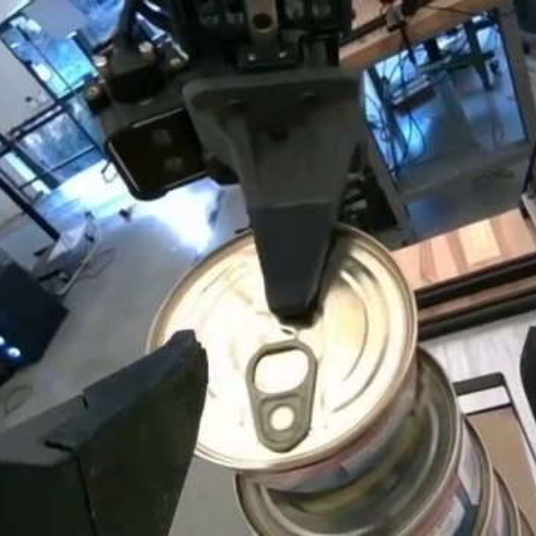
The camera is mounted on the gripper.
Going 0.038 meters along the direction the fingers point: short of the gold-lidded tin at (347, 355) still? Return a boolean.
False

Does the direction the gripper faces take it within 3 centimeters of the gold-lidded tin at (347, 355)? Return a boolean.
True

